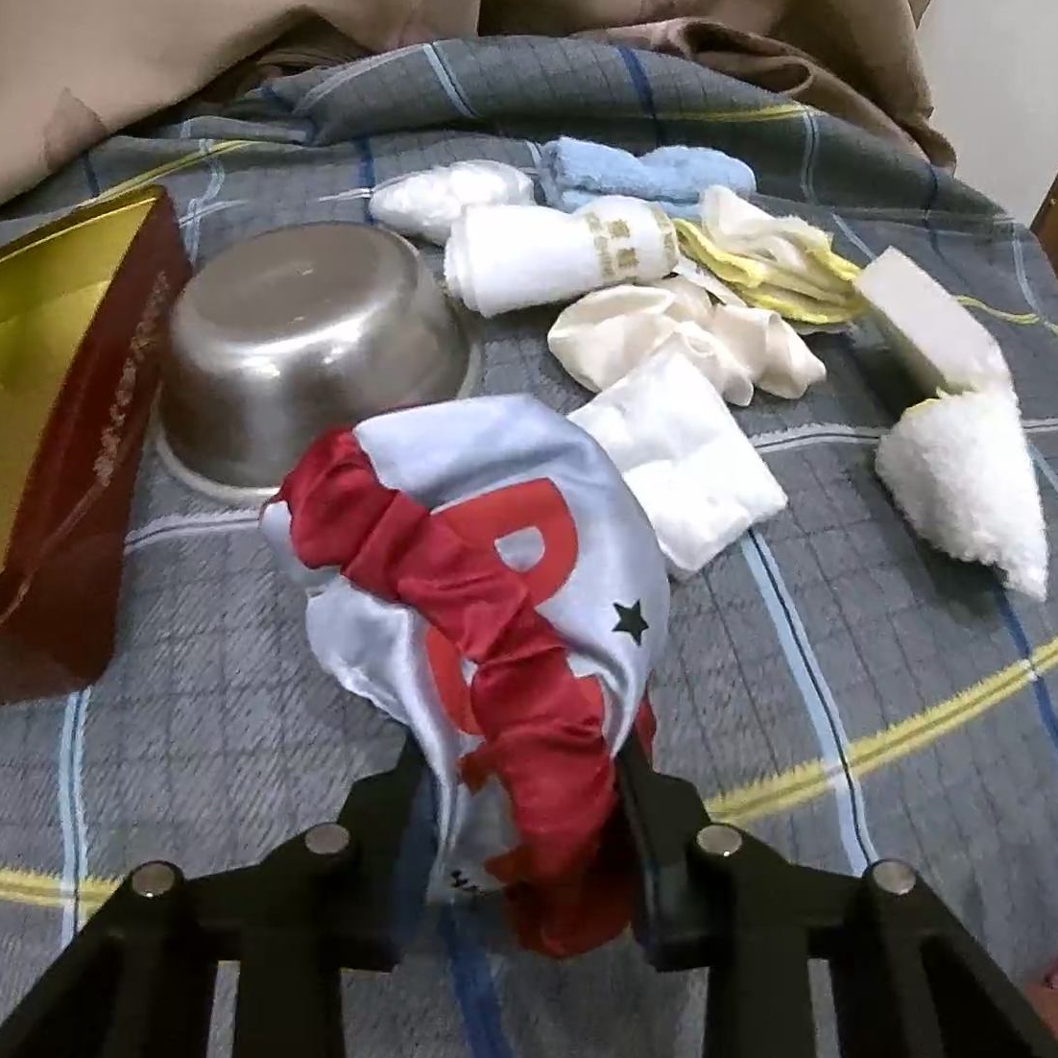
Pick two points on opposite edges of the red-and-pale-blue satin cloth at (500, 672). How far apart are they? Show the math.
Physical span ~ 5.9 cm
Endpoints: (400, 721), (670, 589)
Span in the image = sqrt((670 - 400)**2 + (721 - 589)**2) = 301 px
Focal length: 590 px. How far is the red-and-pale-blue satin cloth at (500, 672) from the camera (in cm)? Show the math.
Depth = focal length * physical span / span in the image = 590 * 5.9 / 301 = 11.6 cm
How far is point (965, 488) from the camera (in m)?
0.144
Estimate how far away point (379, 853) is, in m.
0.076
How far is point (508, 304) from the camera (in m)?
0.196
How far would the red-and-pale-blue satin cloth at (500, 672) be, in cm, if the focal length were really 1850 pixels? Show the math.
Depth = focal length * physical span / span in the image = 1850 * 5.9 / 301 = 36.3 cm
